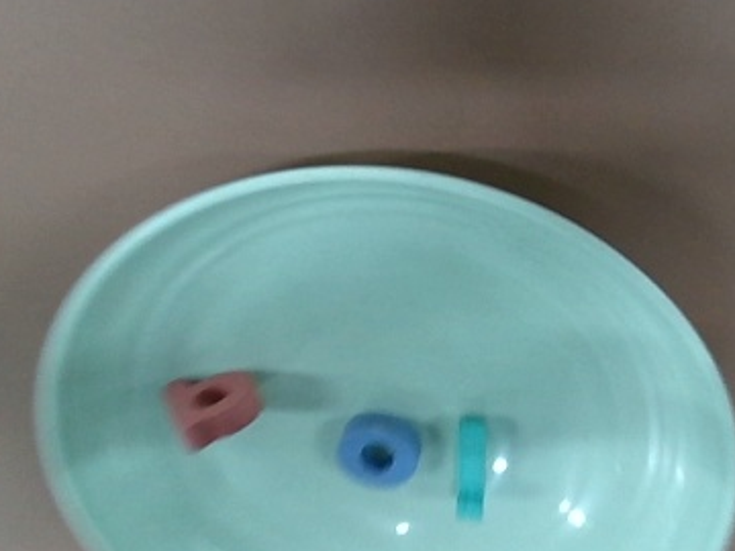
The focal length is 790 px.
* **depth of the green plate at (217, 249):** 21.9 centimeters
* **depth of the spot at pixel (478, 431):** 23.4 centimeters
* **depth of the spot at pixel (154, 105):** 21.4 centimeters
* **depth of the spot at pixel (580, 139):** 19.7 centimeters
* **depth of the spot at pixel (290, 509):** 26.3 centimeters
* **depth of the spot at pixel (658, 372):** 21.0 centimeters
